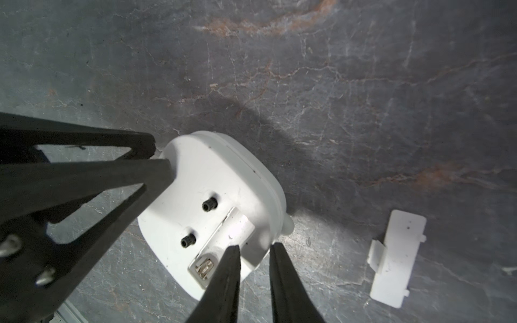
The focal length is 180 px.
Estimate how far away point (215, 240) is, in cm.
11.3
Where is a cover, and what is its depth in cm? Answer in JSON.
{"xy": [394, 254], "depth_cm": 11.1}
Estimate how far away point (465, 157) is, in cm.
9.6
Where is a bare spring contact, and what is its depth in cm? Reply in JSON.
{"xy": [204, 270], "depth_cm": 11.8}
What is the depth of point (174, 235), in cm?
12.2
